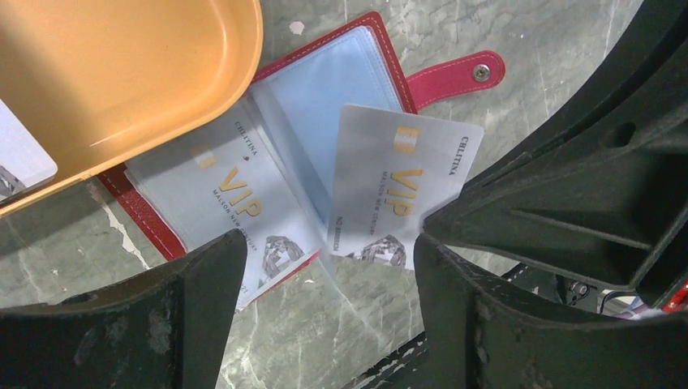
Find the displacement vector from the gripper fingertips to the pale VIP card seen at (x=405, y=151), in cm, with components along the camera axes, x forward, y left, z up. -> [-1.2, -3.1, 3.5]
